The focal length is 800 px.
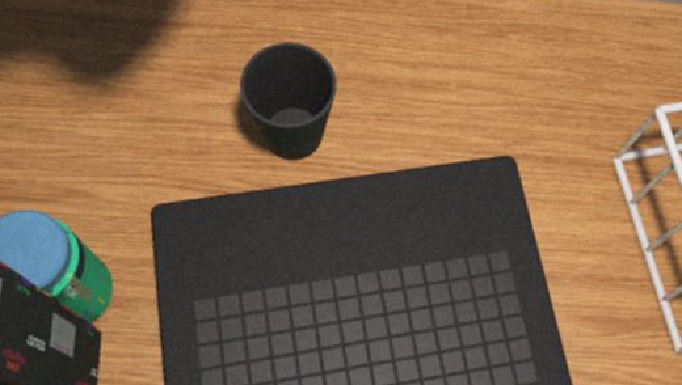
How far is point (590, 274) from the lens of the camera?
68.3 centimetres

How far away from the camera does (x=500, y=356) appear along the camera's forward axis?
2.114 ft

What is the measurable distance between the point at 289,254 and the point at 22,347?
23.5 cm

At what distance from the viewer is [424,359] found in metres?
0.643

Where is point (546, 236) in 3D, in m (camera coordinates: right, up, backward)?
(0.182, -0.039, -0.694)

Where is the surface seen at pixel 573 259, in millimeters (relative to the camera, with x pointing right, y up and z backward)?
(205, -60, -687)

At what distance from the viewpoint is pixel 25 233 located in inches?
22.07

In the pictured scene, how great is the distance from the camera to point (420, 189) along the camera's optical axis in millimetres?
695

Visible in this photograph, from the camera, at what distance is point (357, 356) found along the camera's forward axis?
2.110 feet

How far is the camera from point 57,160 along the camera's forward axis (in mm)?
711

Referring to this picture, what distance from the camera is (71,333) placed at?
0.582 m
